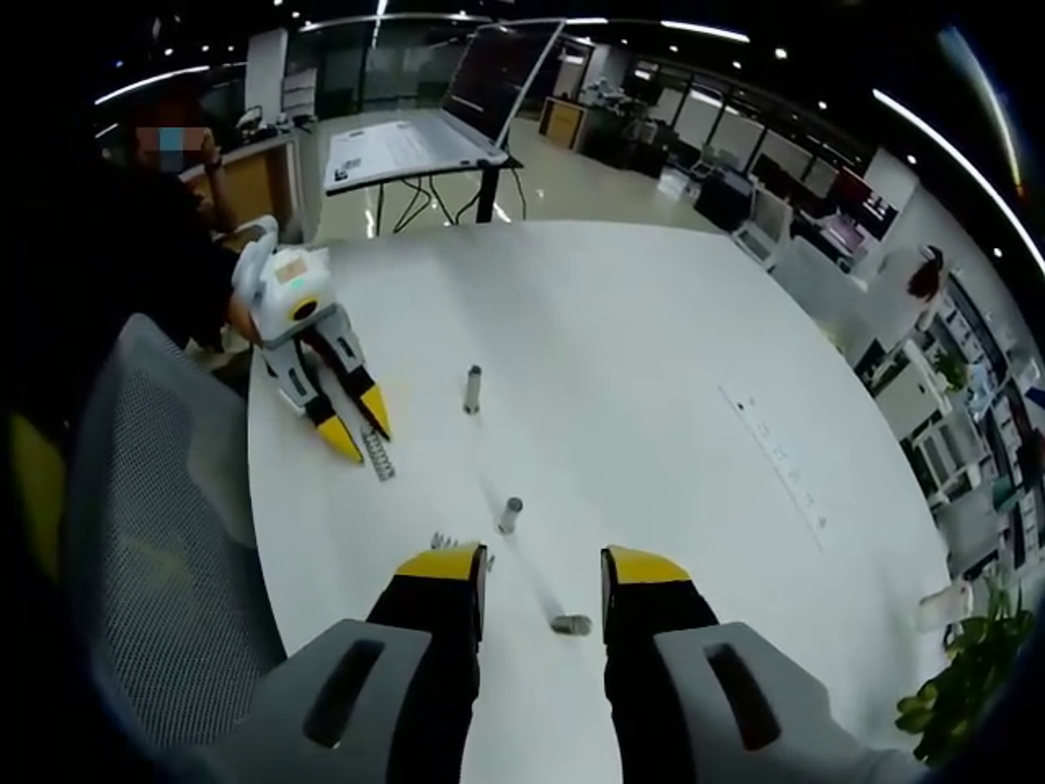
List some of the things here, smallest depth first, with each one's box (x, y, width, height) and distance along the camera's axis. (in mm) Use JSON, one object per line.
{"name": "small metal cylinder", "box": [550, 614, 43, 23], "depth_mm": 206}
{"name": "small metal cylinder", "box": [498, 497, 24, 37], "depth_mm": 259}
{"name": "metal spring", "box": [361, 425, 34, 57], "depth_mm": 281}
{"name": "small metal cylinder", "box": [464, 366, 18, 49], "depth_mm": 295}
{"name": "white paper strip", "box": [718, 384, 110, 168], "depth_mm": 435}
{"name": "white chair", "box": [733, 188, 61, 83], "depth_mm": 1873}

